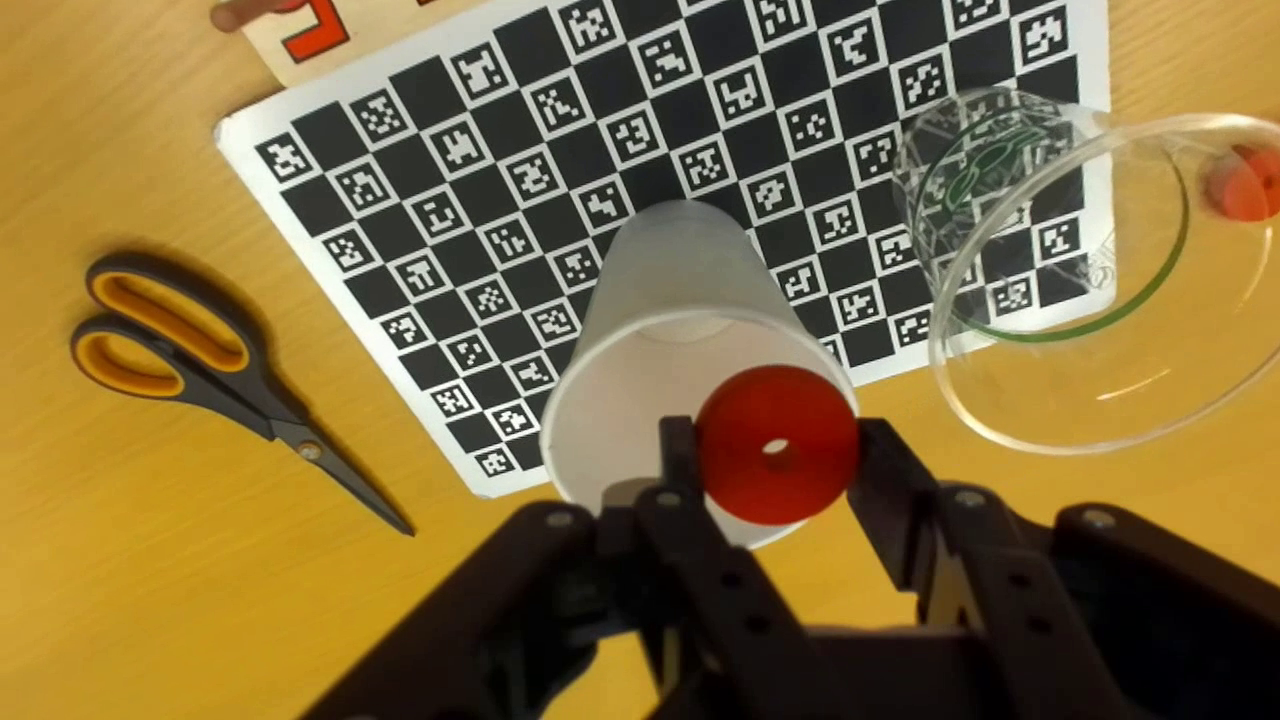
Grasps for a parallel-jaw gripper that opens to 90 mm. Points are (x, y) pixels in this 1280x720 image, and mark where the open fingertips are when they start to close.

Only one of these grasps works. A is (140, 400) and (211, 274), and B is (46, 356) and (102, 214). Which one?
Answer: A

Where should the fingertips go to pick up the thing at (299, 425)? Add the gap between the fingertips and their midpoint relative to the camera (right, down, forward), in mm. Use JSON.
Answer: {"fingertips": [[200, 262], [221, 420]], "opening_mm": 88, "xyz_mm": [-188, -7, 321]}

